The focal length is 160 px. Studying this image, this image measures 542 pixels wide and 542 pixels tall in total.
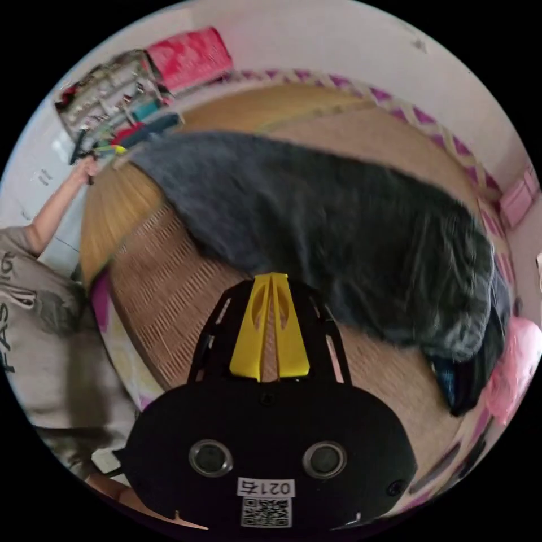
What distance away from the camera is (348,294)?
42.6 cm
